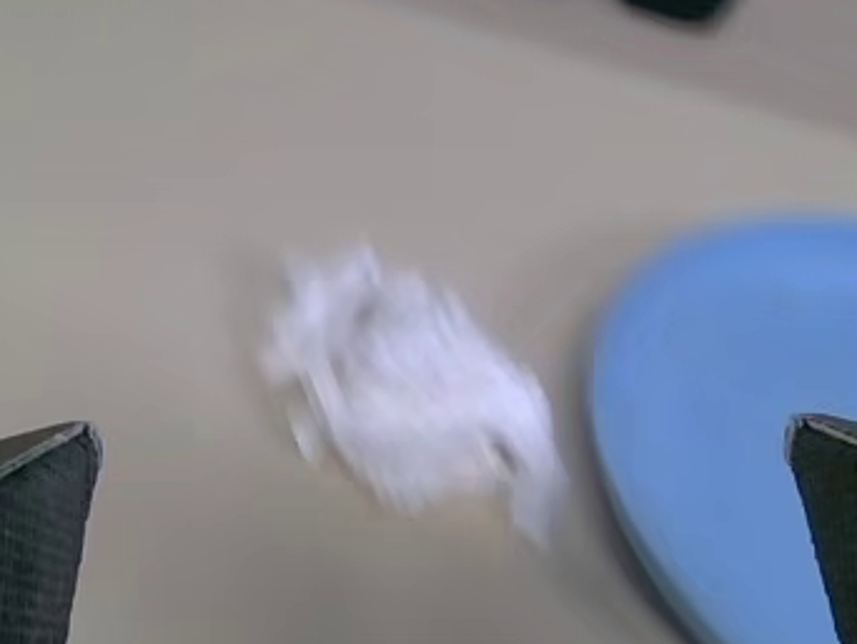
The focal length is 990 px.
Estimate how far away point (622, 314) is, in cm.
29.2
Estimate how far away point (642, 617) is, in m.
0.24
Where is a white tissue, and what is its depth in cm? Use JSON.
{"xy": [412, 394], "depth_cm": 25.8}
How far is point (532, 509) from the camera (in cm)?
26.2
